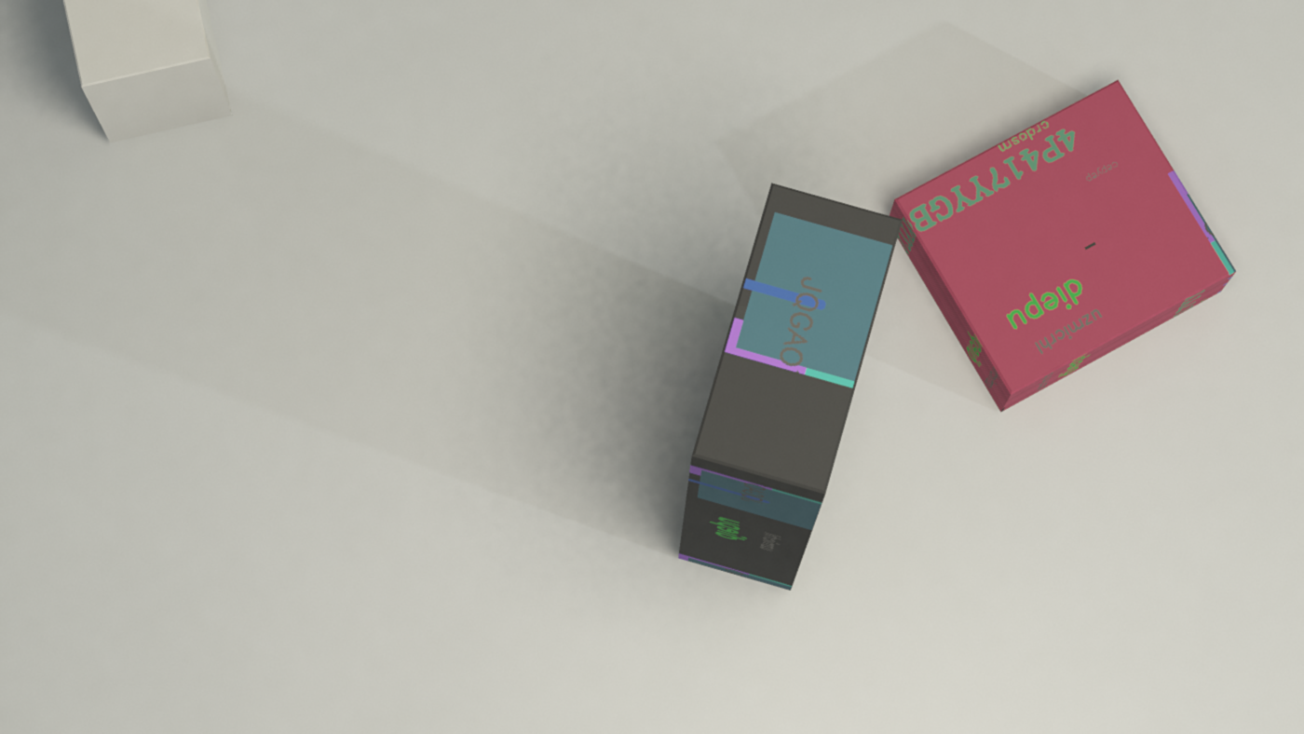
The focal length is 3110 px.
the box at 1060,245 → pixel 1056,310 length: 0.9 inches
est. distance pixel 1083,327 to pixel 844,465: 3.7 inches
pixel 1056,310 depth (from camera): 40.8 inches
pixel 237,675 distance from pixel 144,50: 8.2 inches
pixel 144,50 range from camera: 40.1 inches
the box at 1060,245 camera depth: 41.0 inches
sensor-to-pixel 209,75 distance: 40.7 inches
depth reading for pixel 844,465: 41.5 inches
